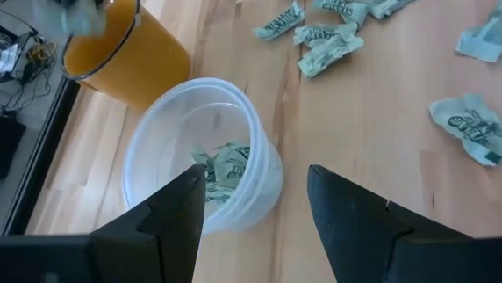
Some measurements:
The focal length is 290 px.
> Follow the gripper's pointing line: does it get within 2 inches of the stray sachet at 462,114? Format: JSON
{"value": false}
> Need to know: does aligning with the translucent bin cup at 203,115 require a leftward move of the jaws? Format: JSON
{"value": true}
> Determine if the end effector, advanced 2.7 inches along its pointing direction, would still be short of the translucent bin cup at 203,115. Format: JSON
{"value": true}
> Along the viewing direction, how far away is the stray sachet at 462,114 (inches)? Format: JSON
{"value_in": 7.3}
